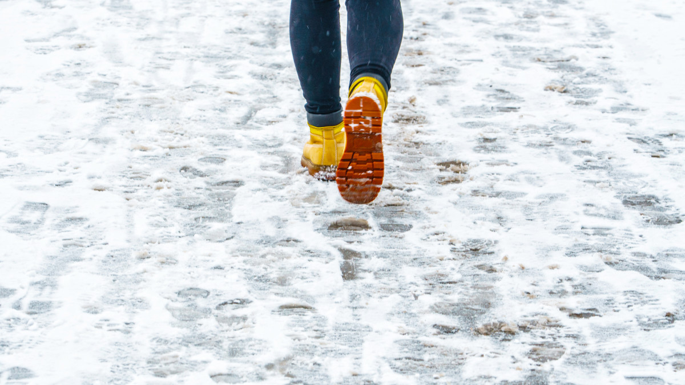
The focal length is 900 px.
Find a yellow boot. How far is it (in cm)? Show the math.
Pixel: (363, 142)
Endpoints: (357, 202), (369, 76)
Apparent size = √((369 − 357)² + (202 − 76)²) = 127 px
Actual size ≈ 31.0 cm
Depth = focal length × actual size / apparent size = 900 × 31.0 / 127 = 219.7 cm
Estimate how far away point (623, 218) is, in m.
2.323
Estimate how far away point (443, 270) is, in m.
2.128
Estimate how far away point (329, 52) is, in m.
2.344
